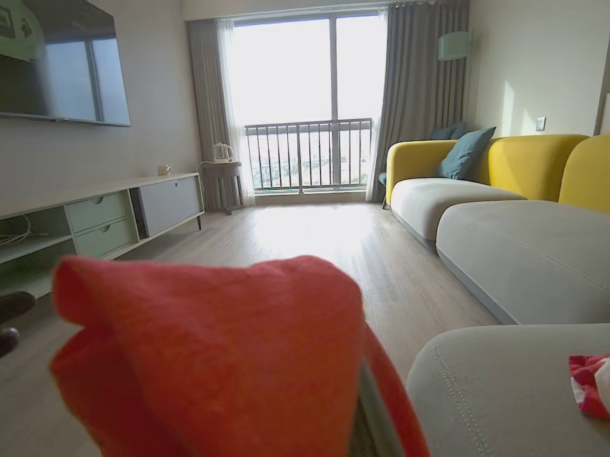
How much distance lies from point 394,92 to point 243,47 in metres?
1.817

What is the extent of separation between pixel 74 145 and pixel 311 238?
1627mm

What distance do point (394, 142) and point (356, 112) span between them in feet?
1.946

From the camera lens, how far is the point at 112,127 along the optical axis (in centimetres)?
219.9

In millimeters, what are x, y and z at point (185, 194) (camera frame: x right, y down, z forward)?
(-943, -269, 2470)

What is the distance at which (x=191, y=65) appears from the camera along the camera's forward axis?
3.471 metres

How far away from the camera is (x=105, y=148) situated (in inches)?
83.60

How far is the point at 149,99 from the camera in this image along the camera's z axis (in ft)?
8.726

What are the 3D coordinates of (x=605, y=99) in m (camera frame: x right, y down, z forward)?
(1.579, -0.681, 1.592)

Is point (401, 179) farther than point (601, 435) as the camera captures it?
Yes

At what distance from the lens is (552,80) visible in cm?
198.5

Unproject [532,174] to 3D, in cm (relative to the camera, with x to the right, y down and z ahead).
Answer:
(123.4, -29.1, 168.0)

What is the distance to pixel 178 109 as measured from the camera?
3142 mm

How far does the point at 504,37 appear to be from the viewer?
252.3cm

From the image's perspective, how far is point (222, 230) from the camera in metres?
2.748

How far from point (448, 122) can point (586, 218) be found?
2.695m

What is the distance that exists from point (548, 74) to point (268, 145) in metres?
2.751

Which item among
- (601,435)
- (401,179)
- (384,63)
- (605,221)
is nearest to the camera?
(601,435)

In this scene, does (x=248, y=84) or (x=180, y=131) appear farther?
(x=248, y=84)

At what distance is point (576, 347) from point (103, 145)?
2532mm

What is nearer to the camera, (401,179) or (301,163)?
(401,179)

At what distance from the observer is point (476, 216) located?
1.307 m

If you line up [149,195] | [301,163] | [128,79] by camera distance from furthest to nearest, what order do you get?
[301,163], [128,79], [149,195]
